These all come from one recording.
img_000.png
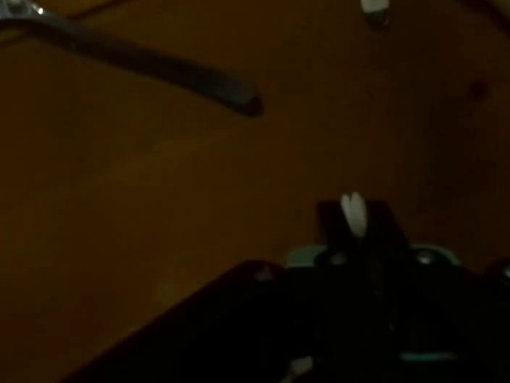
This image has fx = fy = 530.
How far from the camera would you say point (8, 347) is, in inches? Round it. about 11 inches
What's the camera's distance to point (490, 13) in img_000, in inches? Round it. about 11 inches
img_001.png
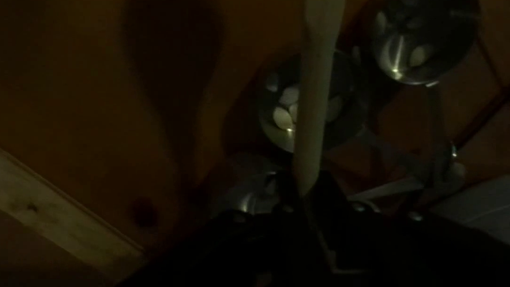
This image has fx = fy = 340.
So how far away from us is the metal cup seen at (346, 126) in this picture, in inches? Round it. about 9 inches
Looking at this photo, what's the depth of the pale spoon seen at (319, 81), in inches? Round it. about 5 inches
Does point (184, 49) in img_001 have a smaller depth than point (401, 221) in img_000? yes
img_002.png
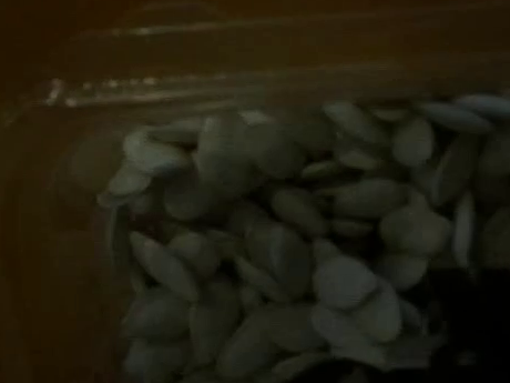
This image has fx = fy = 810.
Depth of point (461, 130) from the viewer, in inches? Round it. about 6 inches
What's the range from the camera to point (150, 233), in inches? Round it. about 7 inches
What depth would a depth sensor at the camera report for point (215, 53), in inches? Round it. about 8 inches
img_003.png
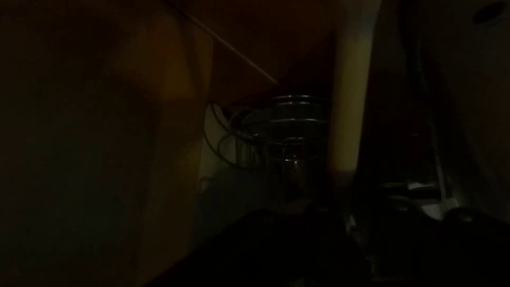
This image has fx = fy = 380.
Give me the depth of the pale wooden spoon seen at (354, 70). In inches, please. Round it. about 5 inches
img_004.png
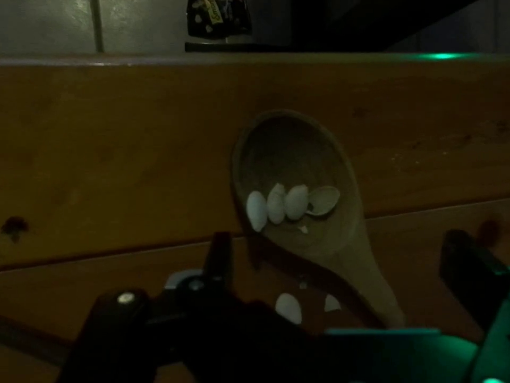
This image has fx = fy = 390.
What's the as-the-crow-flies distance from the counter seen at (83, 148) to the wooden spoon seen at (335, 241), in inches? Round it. about 5 inches
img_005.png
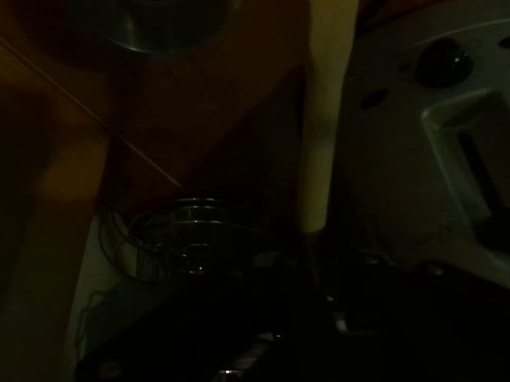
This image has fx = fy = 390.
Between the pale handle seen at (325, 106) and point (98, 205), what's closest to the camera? the pale handle seen at (325, 106)
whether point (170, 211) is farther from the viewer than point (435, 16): yes
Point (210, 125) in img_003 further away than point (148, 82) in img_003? yes
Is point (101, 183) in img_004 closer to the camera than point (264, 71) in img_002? yes
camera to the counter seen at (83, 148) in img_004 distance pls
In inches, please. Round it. about 6 inches
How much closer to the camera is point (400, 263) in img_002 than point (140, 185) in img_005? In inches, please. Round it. 8 inches
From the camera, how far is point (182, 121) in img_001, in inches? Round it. about 10 inches
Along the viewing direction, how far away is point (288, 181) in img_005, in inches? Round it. about 15 inches
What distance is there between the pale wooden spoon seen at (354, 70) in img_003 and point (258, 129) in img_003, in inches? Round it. about 12 inches
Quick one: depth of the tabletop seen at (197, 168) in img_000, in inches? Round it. about 11 inches
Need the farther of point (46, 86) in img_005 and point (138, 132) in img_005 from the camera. point (138, 132) in img_005
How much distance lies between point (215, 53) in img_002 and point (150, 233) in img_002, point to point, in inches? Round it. about 2 inches
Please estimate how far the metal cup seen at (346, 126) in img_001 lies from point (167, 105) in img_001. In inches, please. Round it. about 5 inches
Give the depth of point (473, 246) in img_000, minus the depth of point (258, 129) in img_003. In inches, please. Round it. -5 inches
